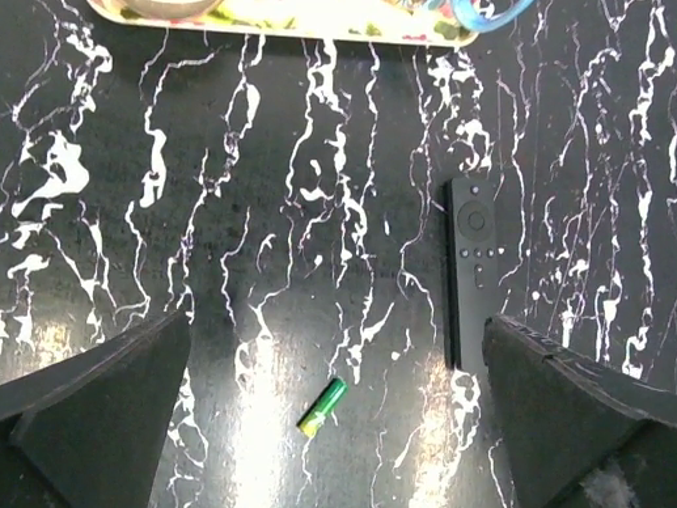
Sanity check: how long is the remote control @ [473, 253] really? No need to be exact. My estimate is 151mm.
